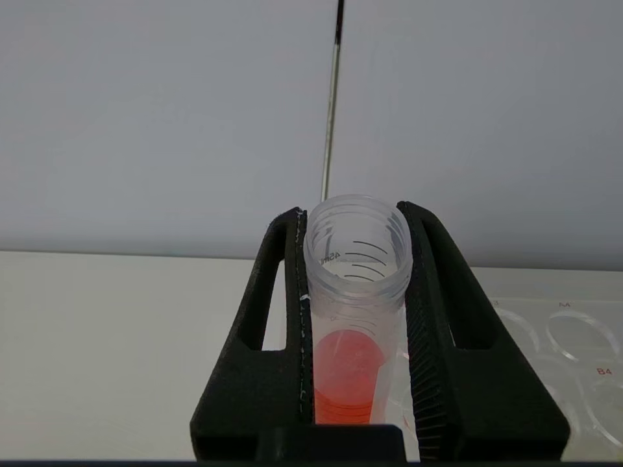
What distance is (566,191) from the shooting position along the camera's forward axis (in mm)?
296

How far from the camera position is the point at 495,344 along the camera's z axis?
3.27 inches

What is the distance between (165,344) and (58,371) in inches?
2.28

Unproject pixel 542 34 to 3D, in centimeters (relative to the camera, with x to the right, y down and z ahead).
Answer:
(12.8, -11.0, 23.2)

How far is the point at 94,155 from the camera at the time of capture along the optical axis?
27.2 centimetres

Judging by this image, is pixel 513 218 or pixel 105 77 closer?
pixel 105 77

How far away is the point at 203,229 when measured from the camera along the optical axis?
309 mm

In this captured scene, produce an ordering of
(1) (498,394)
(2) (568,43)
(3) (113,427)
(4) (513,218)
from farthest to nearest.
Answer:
(4) (513,218) → (2) (568,43) → (3) (113,427) → (1) (498,394)

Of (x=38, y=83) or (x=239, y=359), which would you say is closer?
(x=239, y=359)

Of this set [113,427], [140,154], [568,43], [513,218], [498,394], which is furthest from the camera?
[513,218]

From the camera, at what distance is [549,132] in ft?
0.88

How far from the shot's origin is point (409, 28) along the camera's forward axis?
22.9 cm

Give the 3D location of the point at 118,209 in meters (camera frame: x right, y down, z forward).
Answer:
(-0.135, -0.017, 0.297)

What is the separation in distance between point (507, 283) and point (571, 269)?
7.4 cm

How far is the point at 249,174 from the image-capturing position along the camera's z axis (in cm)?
28.3

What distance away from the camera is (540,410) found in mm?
70

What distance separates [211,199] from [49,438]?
16.3cm

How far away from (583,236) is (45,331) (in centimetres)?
38.1

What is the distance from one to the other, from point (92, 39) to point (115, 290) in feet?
0.50

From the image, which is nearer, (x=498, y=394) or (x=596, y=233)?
(x=498, y=394)

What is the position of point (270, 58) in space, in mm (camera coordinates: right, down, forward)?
(-23, -98, 237)

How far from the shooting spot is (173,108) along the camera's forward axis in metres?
0.25
